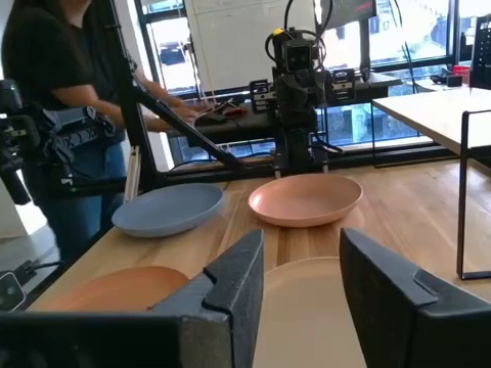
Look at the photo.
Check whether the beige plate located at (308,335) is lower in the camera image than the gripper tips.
Yes.

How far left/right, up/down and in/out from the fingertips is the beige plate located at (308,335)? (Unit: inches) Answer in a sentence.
To touch the beige plate located at (308,335), the robot must shift its gripper 0.9 inches to the right, 7.5 inches down and 5.9 inches forward.

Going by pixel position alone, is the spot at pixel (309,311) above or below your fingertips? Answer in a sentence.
The spot at pixel (309,311) appears below the fingertips in the picture.

